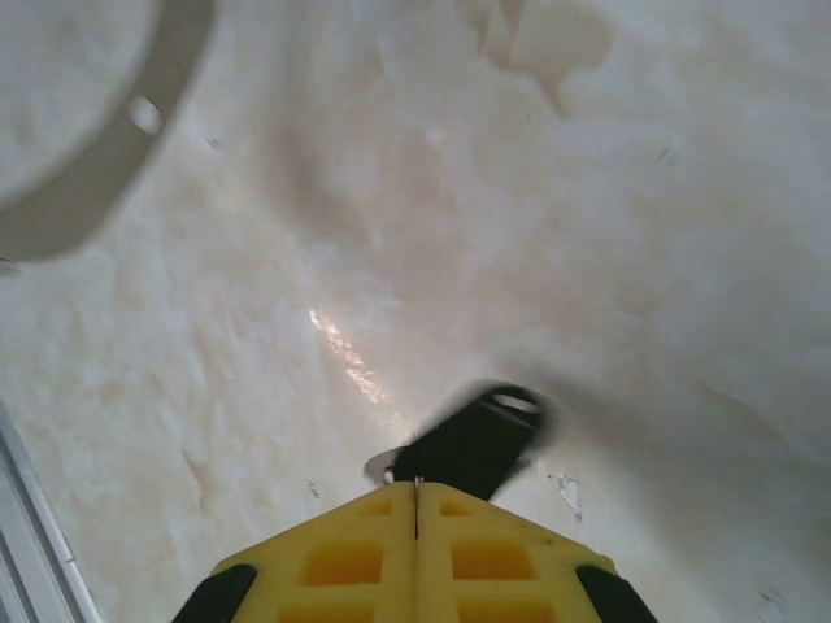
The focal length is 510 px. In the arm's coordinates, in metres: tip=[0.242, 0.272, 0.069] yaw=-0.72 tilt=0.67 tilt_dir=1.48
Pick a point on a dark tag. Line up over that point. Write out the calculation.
Dark tag: pixel (474, 441)
Spot straight below the gripper: (501, 456)
Gap right in the image ≈ -0.008 m
Gap up in the image ≈ 0.003 m
Image right, in the arm's axes = (cos(yaw), sin(yaw)) = (cos(-0.72), sin(-0.72)) = (0.752, -0.659)
Image up, in the arm's axes = (-sin(yaw), cos(yaw)) = (0.659, 0.752)
Move = gap right × image right + gap up × image up = -0.008 × (0.752, -0.659) + 0.003 × (0.659, 0.752) = (-0.004, 0.008) m
Goal = tip + move = (0.242, 0.272) + (-0.004, 0.008) = (0.238, 0.280) m
Distance to move = √((-0.004)² + 0.008²) = 0.009 m
Lined up before the move (within 0.02 m)? 0.009 < 0.02, so yes
